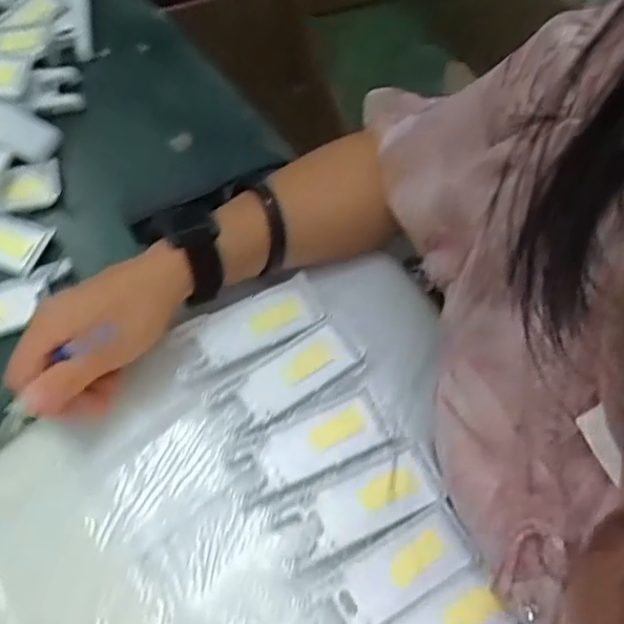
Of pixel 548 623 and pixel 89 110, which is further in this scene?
pixel 89 110

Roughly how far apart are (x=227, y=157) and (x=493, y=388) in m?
0.32

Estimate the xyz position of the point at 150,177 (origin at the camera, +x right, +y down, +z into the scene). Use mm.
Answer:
(-137, -114, 562)

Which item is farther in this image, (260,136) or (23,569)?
(260,136)

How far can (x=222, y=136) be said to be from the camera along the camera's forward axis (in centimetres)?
56.8

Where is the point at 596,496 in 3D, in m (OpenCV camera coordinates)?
(0.125, 0.081, 0.293)

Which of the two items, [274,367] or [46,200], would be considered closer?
[274,367]

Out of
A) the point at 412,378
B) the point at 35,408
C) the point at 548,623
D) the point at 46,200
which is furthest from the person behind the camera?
the point at 46,200

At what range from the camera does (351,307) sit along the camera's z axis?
0.45m

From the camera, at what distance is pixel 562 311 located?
285 millimetres

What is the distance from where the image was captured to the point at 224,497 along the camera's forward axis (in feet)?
1.34

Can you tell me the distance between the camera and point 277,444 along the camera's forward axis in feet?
1.38

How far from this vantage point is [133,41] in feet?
1.89

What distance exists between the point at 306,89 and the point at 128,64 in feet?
1.52

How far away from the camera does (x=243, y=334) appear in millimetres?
451

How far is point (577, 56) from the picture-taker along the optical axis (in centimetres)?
24.4

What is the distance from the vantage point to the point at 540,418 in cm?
31.2

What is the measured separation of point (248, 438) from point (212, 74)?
334 millimetres

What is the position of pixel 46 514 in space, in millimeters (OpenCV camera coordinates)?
(-167, 127, 417)

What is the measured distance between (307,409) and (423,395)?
76 mm

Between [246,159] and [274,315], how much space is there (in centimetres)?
15.7

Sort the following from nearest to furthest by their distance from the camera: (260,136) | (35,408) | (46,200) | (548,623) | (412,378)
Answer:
(548,623)
(35,408)
(412,378)
(46,200)
(260,136)

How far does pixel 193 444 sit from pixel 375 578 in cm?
13.9
